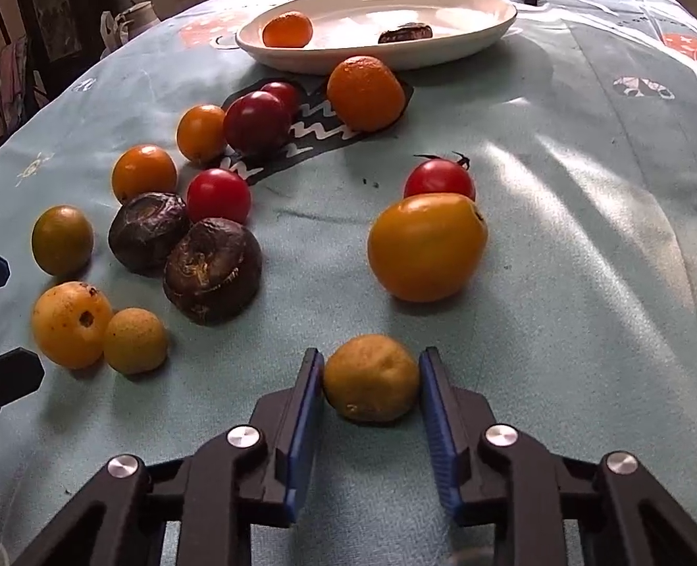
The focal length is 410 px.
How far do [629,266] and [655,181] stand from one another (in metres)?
0.069

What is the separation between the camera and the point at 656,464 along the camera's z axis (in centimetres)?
8.7

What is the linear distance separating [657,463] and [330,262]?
5.64 inches

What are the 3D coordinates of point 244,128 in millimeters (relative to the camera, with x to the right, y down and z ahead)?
(-58, -84, 208)

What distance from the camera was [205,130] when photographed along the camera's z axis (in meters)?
0.218

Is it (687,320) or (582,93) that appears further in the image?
(582,93)

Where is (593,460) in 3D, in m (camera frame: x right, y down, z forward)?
(0.070, 0.053, 0.095)

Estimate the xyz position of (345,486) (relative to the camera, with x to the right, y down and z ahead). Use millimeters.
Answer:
(-2, 59, 107)

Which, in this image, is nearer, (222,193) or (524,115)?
(222,193)

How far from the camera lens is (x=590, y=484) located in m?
0.066

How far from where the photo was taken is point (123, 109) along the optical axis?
1.067ft

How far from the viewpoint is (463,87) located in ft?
0.801

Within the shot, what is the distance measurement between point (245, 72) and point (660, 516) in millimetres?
387

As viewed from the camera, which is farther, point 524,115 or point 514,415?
point 524,115

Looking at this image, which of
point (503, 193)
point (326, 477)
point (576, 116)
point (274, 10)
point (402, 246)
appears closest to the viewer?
point (326, 477)

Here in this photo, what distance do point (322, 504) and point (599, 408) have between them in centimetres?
8.8

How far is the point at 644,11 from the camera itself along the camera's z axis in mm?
340

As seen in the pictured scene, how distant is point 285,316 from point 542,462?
0.107 meters

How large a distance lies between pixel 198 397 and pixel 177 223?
83mm

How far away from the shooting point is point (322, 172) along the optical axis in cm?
20.9

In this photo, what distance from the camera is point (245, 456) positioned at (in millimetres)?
76

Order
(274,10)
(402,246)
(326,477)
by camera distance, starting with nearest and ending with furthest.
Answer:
1. (326,477)
2. (402,246)
3. (274,10)

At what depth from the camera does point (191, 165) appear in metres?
0.235
